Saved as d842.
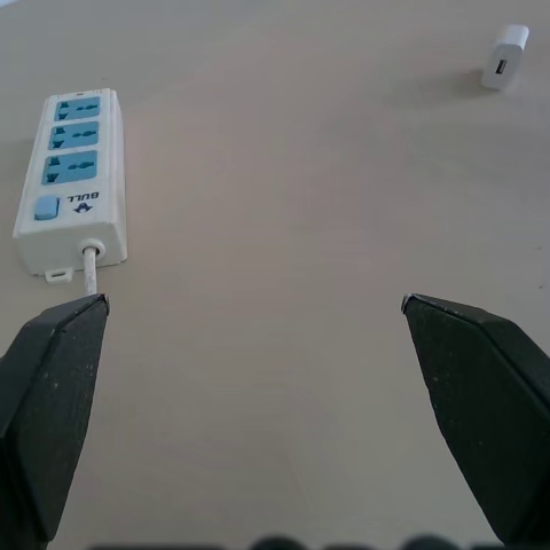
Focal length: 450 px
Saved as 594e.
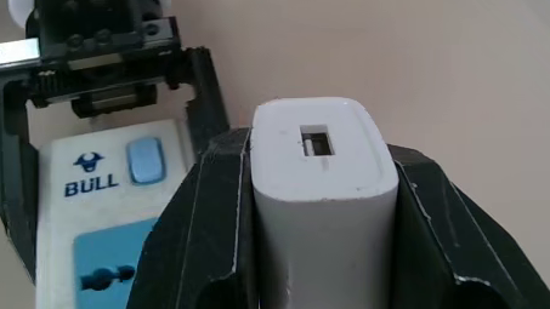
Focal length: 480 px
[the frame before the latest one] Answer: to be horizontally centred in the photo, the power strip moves right.
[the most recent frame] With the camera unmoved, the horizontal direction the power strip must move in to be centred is right.
